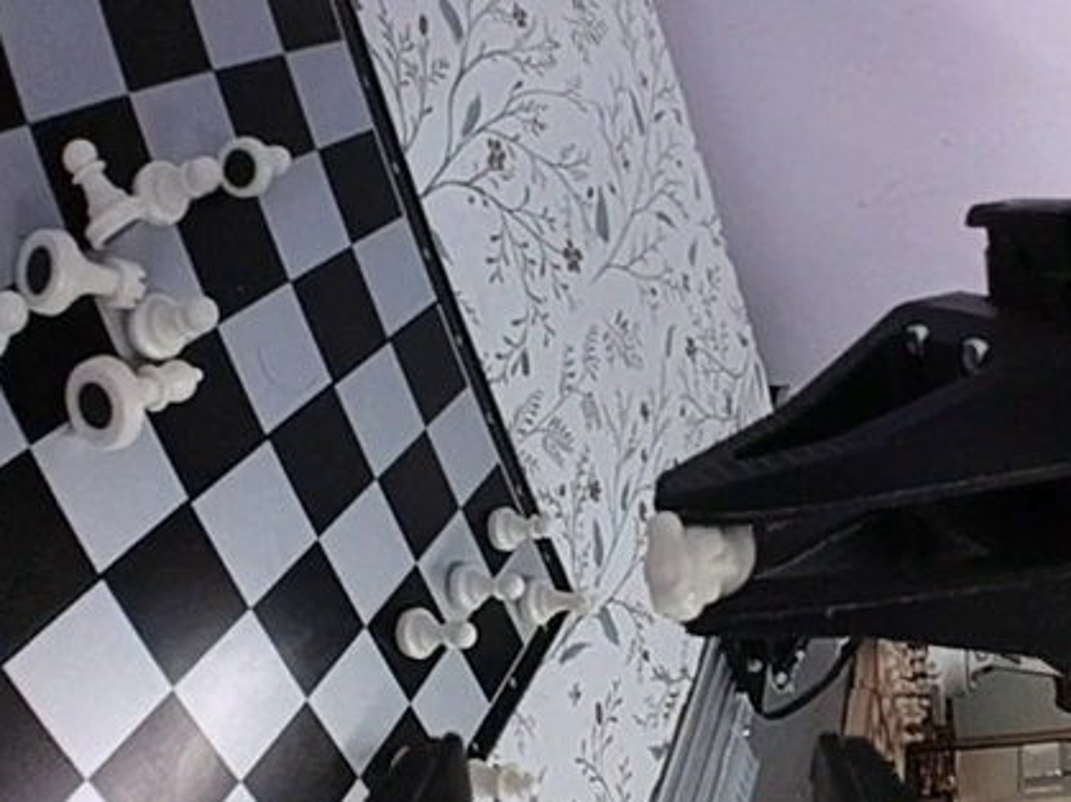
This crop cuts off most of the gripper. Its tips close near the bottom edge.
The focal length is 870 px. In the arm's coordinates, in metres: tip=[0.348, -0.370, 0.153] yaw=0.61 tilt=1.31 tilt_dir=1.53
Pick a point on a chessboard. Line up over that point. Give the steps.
Chessboard: pixel (121, 680)
Spot straight below the gripper: (63, 695)
Gap right in the image ~ 0.015 m
Gap up in the image ~ 0.004 m
Image right, in the arm's axes = (cos(yaw), sin(yaw)) = (cos(0.61), sin(0.61)) = (0.820, 0.573)
Image up, in the arm's axes = (-sin(yaw), cos(yaw)) = (-0.573, 0.820)
Move = gap right * image right + gap up * image up = 0.015 * (0.820, 0.573) + 0.004 * (-0.573, 0.820) = (0.010, 0.012) m
New position = tip + move = (0.348, -0.370) + (0.010, 0.012) = (0.358, -0.358) m
Distance to move = sqrt(0.010**2 + 0.012**2) = 0.016 m
Lined up to begin with (within 0.02 m)? 0.016 < 0.02, so yes
